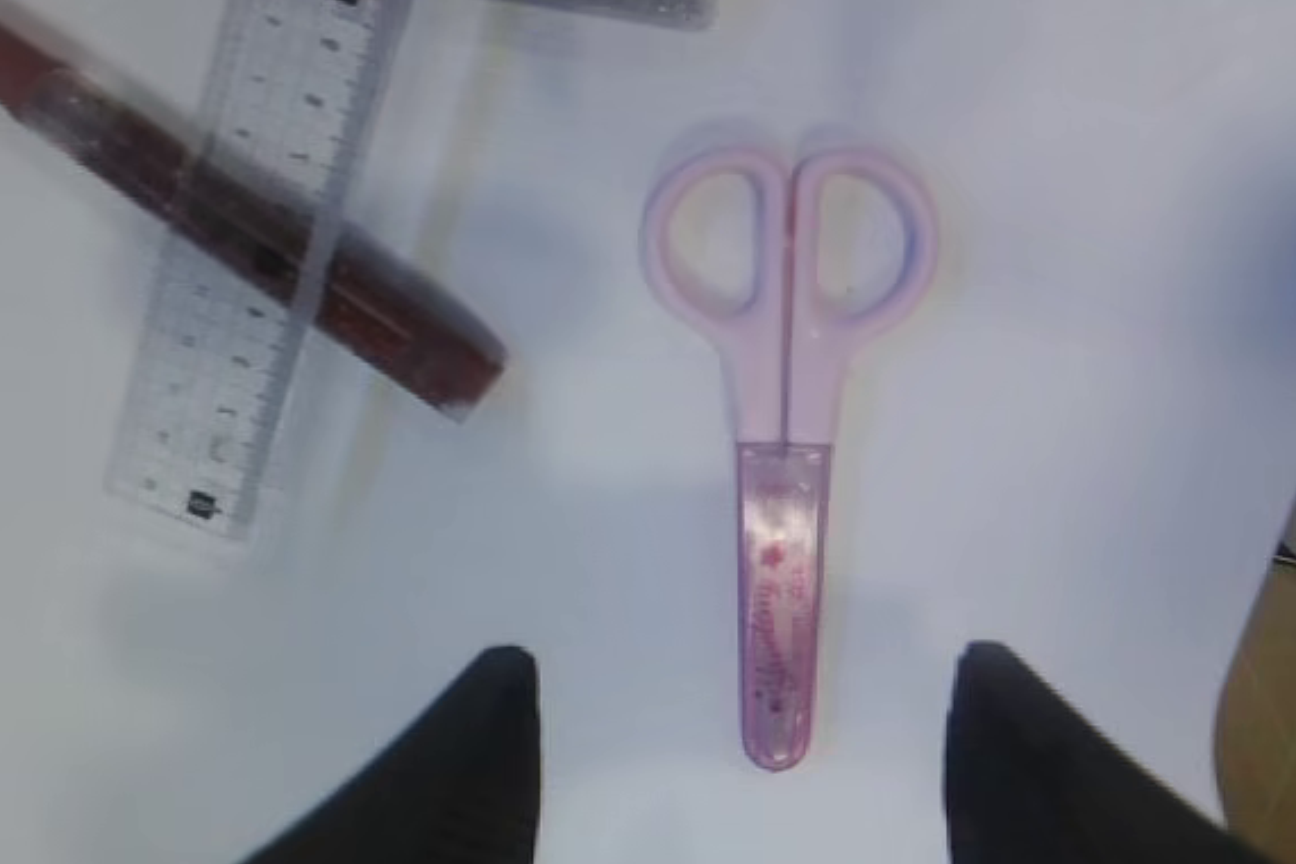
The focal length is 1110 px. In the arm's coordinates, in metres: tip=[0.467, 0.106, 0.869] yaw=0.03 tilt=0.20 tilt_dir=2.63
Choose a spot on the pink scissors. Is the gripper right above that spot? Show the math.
Pink scissors: at (784, 454)
Going straight down, the gripper lands at: (819, 466)
Offset right in the picture ≈ -0.007 m
Offset up in the picture ≈ 0.001 m
Picture right, in the arm's axes = (cos(yaw), sin(yaw)) = (cos(0.03), sin(0.03)) = (1.000, 0.030)
Picture up, in the arm's axes = (-sin(yaw), cos(yaw)) = (-0.030, 1.000)
Move = offset right × picture right + offset up × picture up = -0.007 × (1.000, 0.030) + 0.001 × (-0.030, 1.000) = (-0.007, 0.001) m
Goal = tip + move = (0.467, 0.106) + (-0.007, 0.001) = (0.460, 0.107) m
Length of the move = √((-0.007)² + 0.001²) = 0.007 m
Lined up (within 0.02 m)? 0.007 < 0.02, so yes
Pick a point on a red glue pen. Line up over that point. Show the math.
Red glue pen: at (241, 227)
Going straight down, the gripper lands at: (819, 466)
Offset right in the picture ≈ -0.109 m
Offset up in the picture ≈ 0.042 m
Picture right, in the arm's axes = (cos(yaw), sin(yaw)) = (cos(0.03), sin(0.03)) = (1.000, 0.030)
Picture up, in the arm's axes = (-sin(yaw), cos(yaw)) = (-0.030, 1.000)
Move = offset right × picture right + offset up × picture up = -0.109 × (1.000, 0.030) + 0.042 × (-0.030, 1.000) = (-0.110, 0.039) m
Goal = tip + move = (0.467, 0.106) + (-0.110, 0.039) = (0.357, 0.145) m
Length of the move = √((-0.110)² + 0.039²) = 0.117 m
Lined up already (within 0.02 m)? 0.117 ≥ 0.02, so no
